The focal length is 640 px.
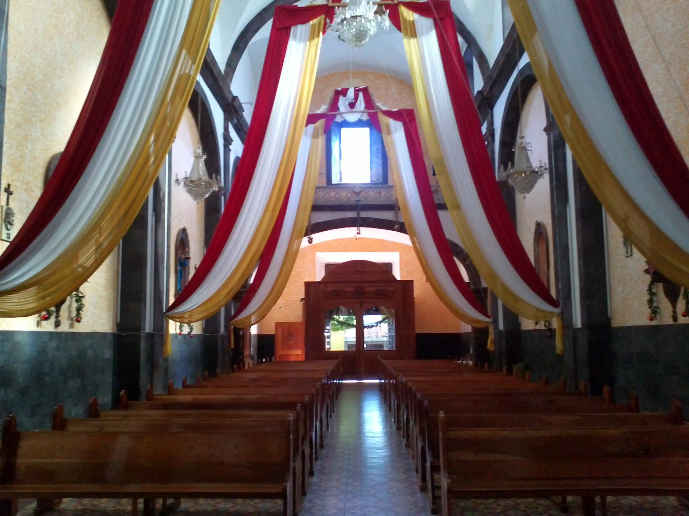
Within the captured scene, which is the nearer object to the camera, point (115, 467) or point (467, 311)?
point (115, 467)

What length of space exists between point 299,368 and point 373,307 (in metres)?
7.24

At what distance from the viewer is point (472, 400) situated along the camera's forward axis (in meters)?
5.45

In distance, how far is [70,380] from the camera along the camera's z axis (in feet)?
23.3

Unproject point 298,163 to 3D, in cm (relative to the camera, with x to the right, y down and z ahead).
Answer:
(-66, -136, 920)

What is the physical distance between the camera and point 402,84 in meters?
17.8

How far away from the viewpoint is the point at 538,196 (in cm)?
1145

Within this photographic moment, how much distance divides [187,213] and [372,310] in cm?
824

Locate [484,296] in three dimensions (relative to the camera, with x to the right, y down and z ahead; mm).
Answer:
(3427, 942, 15602)

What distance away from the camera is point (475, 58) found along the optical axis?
45.2 ft

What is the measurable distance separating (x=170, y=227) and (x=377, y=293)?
9144 mm

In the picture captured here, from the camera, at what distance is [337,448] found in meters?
7.23

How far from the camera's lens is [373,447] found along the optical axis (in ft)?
23.9

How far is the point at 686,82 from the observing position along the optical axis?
607 centimetres

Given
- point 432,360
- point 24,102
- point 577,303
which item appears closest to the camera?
point 24,102

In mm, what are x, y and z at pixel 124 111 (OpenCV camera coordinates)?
(-1477, -982, 4270)

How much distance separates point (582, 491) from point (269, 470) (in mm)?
1851

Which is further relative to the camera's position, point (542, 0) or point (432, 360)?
point (432, 360)

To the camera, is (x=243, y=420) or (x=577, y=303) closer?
(x=243, y=420)

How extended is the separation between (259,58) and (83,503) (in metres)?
12.6

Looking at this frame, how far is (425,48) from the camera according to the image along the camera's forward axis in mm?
6750

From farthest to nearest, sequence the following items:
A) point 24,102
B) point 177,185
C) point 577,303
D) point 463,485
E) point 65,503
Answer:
point 177,185 → point 577,303 → point 24,102 → point 65,503 → point 463,485

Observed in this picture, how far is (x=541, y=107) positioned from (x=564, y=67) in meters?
7.19
